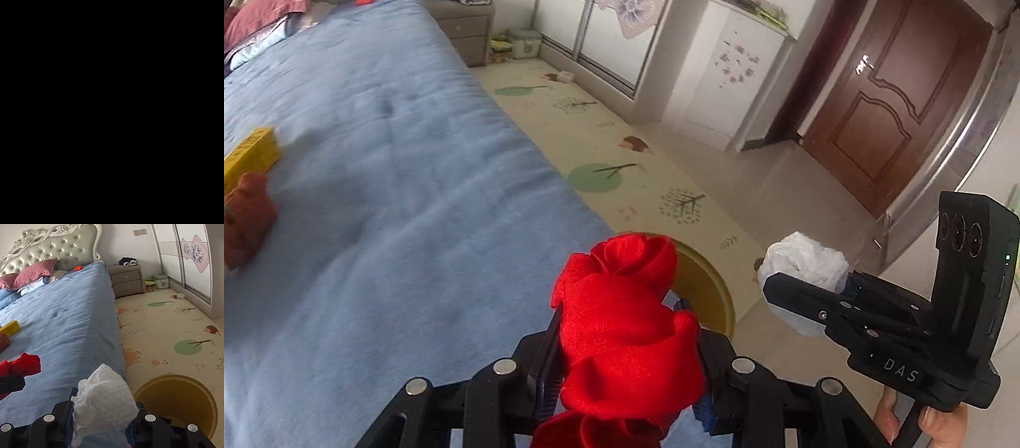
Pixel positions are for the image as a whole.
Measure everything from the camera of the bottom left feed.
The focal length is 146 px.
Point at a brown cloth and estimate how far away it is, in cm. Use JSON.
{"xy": [0, 343], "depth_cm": 35.1}
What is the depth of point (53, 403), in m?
0.17
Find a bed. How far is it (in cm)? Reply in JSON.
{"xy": [63, 328], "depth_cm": 35.0}
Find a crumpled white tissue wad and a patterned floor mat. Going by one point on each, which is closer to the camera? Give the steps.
Crumpled white tissue wad: at (105, 401), depth ~ 8.1 cm
Patterned floor mat: at (193, 328), depth ~ 97.4 cm
Compare the depths: 8.1 < 97.4
Closer: crumpled white tissue wad
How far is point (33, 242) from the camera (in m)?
1.52
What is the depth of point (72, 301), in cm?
52.7
